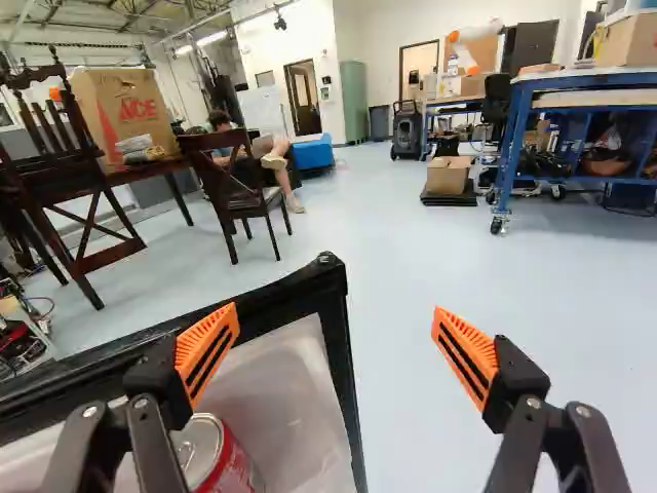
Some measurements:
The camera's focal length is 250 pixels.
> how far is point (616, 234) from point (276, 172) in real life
That's roughly 2.90 metres.
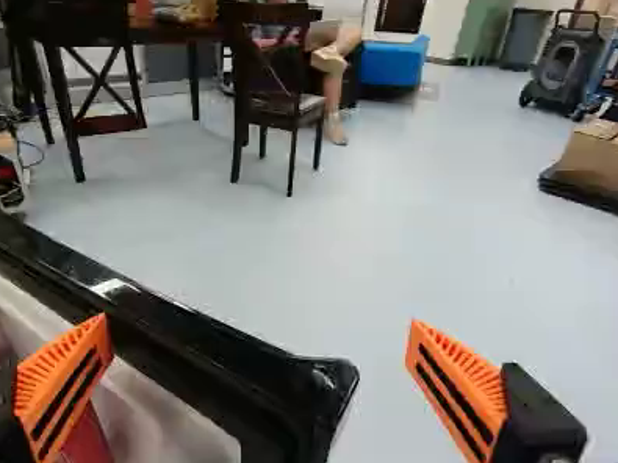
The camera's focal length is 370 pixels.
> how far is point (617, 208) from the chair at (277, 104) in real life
That's roughly 2.05 metres.
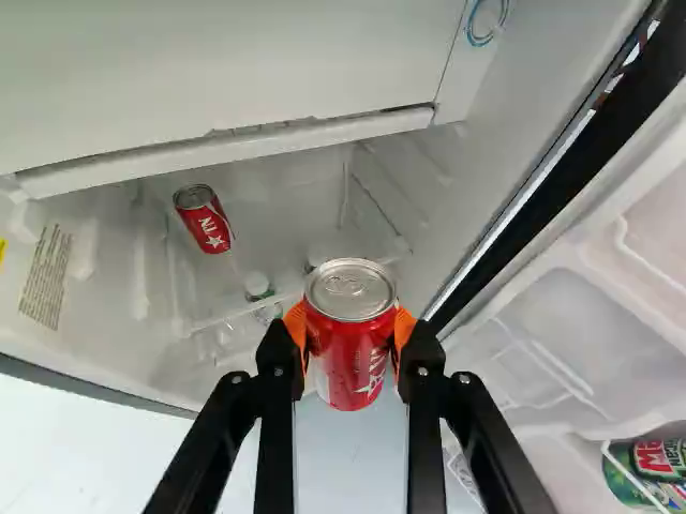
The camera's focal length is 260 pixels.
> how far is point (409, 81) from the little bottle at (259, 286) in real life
That's roughly 0.37 metres.
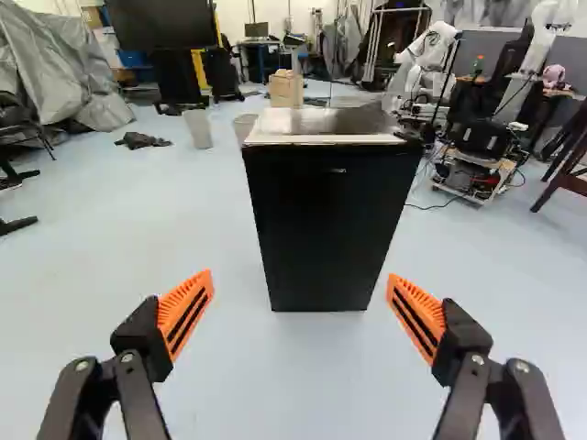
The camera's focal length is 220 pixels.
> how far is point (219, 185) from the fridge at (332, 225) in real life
That's roughly 1.60 metres.
